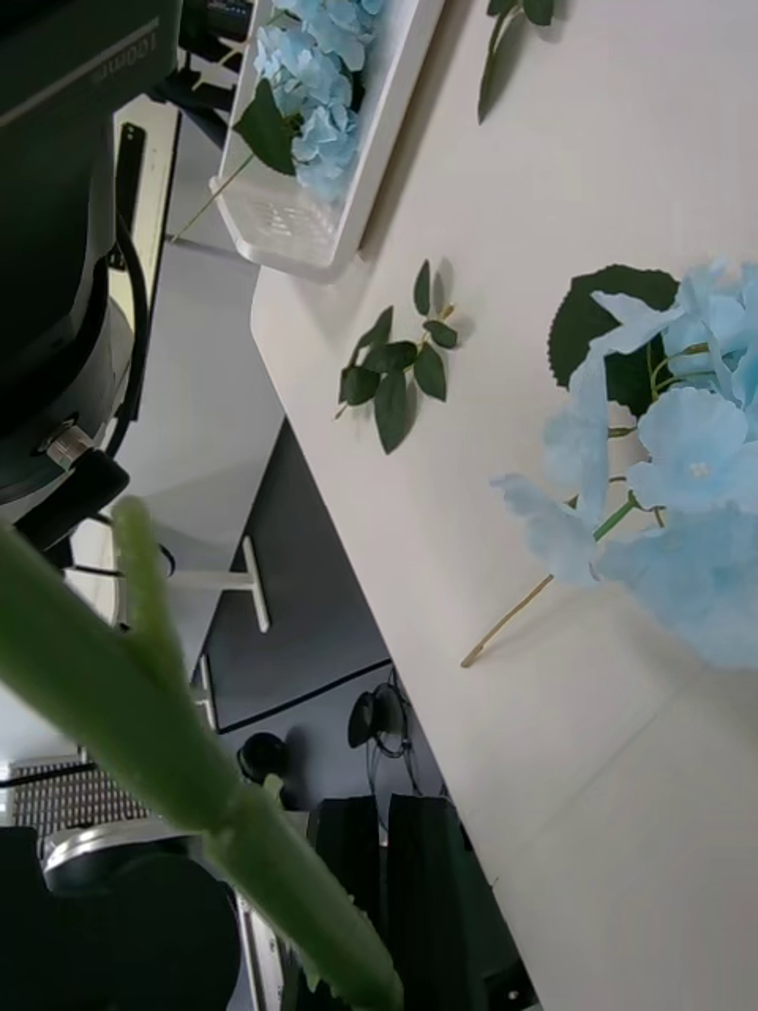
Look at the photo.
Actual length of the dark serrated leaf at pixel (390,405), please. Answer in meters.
0.069 m
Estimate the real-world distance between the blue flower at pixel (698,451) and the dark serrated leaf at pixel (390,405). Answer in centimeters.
37.2 cm
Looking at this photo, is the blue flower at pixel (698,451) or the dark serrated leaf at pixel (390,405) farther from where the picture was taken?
the dark serrated leaf
